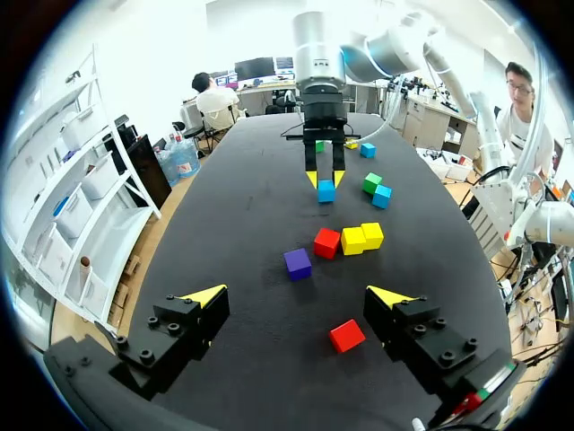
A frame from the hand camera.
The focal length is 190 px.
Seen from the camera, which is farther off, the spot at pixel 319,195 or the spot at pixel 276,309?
spot at pixel 319,195

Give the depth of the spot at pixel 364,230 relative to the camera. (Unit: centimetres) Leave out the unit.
27.5

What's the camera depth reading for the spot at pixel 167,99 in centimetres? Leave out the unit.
177.3

